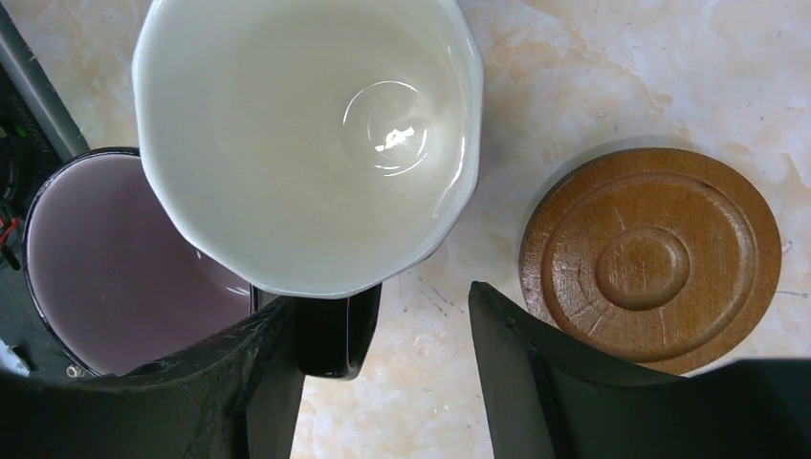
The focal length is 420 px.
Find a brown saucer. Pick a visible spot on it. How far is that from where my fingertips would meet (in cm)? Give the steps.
Where the fingertips would meet: at (394, 289), depth ≈ 14.9 cm
Brown saucer: at (650, 259), depth ≈ 18.8 cm
Ahead = object depth − fingertip depth = 18.8 − 14.9 = 3.9 cm
Right of the fingertips ≈ 11.6 cm
Down from the fingertips ≈ -0.8 cm
Distance = √(ahead² + right² + down²) = √(3.9² + 11.6² + (-0.8)²) = 12.3 cm
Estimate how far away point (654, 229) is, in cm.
18.4
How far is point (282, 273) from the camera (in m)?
0.102
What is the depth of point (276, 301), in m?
0.120
